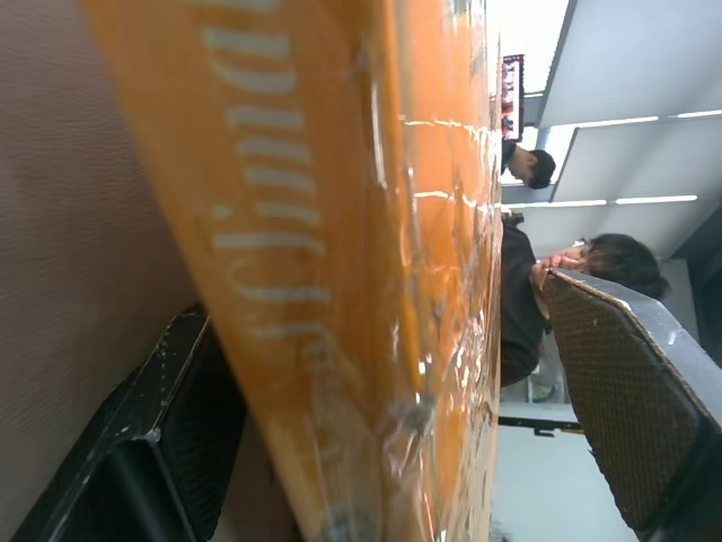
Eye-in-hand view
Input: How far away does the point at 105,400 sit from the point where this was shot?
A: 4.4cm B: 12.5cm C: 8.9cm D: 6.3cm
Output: D
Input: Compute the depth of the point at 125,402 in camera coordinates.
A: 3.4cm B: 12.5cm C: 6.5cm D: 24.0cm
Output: C
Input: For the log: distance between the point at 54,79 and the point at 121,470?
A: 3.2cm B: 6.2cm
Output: B
